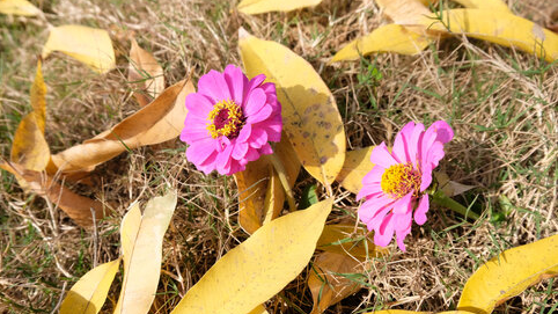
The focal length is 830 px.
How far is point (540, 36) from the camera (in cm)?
41.7
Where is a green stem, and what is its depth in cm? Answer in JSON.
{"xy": [283, 180], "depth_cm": 39.8}
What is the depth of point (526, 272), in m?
0.357
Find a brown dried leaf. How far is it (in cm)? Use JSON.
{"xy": [131, 131], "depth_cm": 41.9}
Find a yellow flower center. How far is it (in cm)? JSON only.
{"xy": [226, 119], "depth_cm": 37.9}
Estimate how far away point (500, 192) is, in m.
0.413
